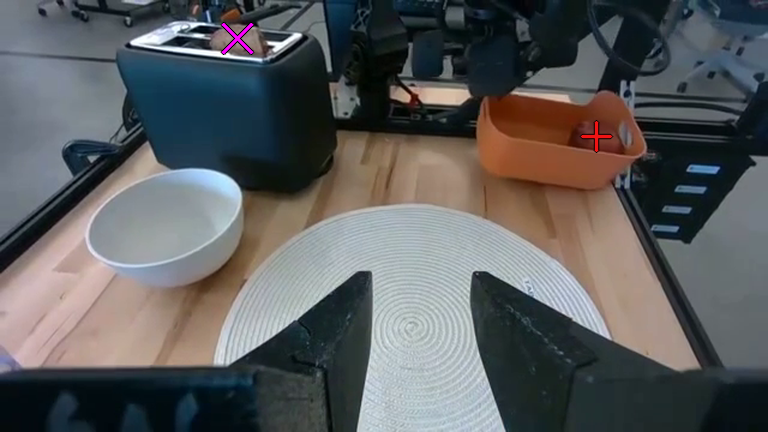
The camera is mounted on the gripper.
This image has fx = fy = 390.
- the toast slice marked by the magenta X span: 6.8 centimeters.
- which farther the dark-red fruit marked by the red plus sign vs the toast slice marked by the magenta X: The dark-red fruit.
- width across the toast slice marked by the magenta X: 3.4 centimeters.
